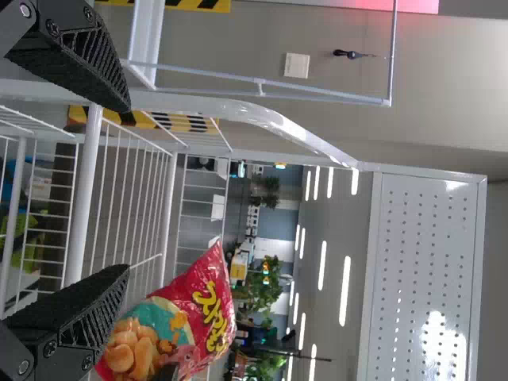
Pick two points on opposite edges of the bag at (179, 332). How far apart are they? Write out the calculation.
Actual size ≈ 12.8 cm
Edge pixels: (149, 294), (206, 367)
Apparent size = √((206 − 149)² + (367 − 294)²) = 93 px
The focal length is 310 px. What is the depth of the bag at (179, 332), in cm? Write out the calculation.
Depth = focal length × actual size ÷ apparent size = 310 × 12.8 ÷ 93 = 42.7 cm
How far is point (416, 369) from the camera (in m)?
0.51
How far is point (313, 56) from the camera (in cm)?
157.2
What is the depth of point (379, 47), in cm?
155.9
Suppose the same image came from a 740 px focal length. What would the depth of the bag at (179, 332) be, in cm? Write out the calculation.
Depth = focal length × actual size ÷ apparent size = 740 × 12.8 ÷ 93 = 101.8 cm
